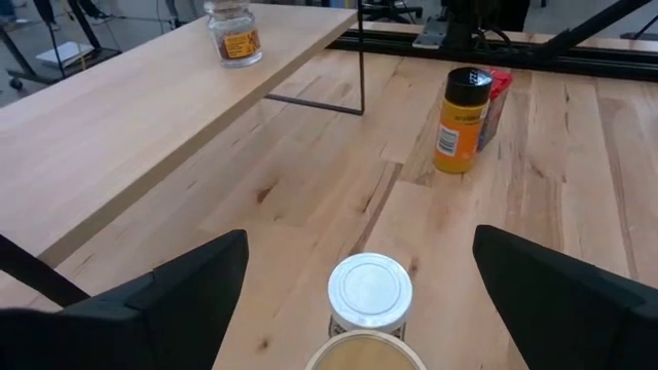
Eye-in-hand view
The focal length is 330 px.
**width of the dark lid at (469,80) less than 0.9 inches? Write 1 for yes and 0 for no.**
0

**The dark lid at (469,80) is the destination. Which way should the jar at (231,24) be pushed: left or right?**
Right.

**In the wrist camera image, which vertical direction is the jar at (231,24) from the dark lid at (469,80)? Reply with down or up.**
Up.

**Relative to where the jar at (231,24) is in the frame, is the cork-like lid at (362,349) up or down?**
Down.

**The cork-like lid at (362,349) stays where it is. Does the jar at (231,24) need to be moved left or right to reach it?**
Right.

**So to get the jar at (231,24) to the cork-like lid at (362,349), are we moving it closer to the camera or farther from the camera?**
Closer.

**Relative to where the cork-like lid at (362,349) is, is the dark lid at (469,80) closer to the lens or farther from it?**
Farther.

